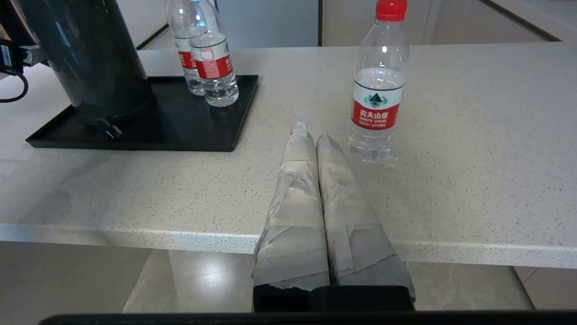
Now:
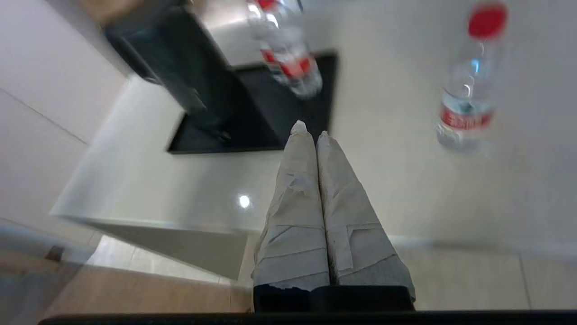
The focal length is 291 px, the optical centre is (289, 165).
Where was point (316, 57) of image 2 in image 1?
[237, 79]
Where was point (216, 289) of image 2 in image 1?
out of view
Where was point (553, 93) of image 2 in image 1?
[442, 124]
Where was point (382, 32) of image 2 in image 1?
[302, 70]
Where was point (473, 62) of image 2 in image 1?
[384, 49]
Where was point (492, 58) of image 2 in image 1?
[399, 47]
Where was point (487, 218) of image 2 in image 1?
[399, 220]
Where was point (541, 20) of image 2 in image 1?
[426, 78]
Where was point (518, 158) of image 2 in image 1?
[421, 169]
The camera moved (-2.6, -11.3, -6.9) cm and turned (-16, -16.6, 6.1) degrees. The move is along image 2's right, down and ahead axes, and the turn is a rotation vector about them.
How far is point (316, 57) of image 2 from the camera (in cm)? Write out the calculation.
In image 1: (237, 79)
Lens distortion: small
Corrected for the turn = (237, 79) rotated by (16, 16.6, -6.1) degrees = (307, -16)
Shift in y = -16 - 57 = -73 px
Pixels from centre = -16 - 165 = -181 px
Depth = (focal length · move down - pixels from centre · move ahead) / shift = (291 · (-11.3) - (-181) · (-6.9)) / (-73) = (-3288.3 - 1248.9) / (-73) = -4537.2 / (-73) = 62.2 cm
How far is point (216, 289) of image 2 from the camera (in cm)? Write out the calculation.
In image 1: out of view, so can't triangulate
Estimated depth ≈ 131.5 cm
